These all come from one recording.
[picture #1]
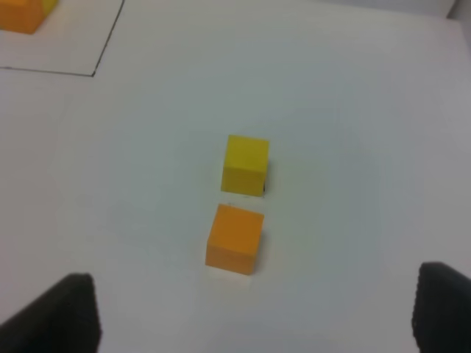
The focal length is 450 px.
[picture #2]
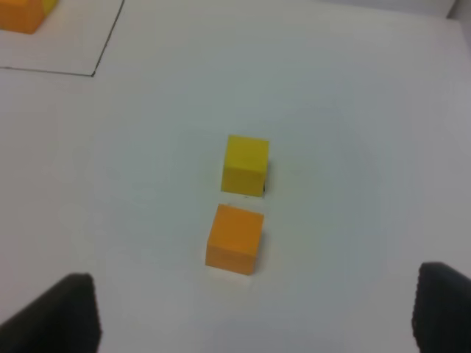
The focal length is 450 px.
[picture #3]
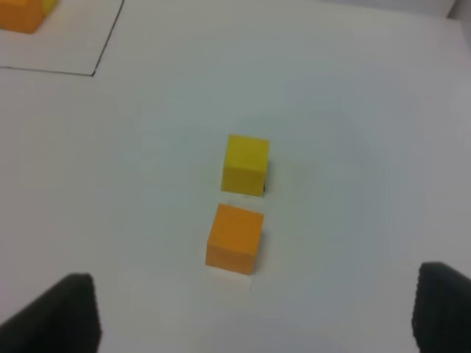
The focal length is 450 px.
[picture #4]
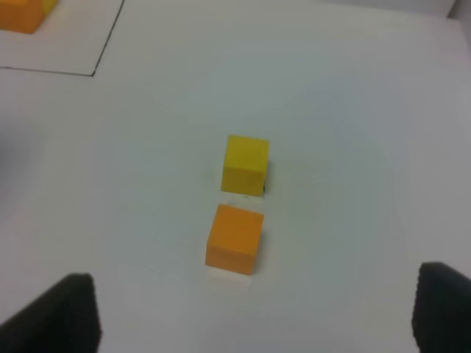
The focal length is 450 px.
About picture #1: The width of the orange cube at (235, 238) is 4 centimeters.
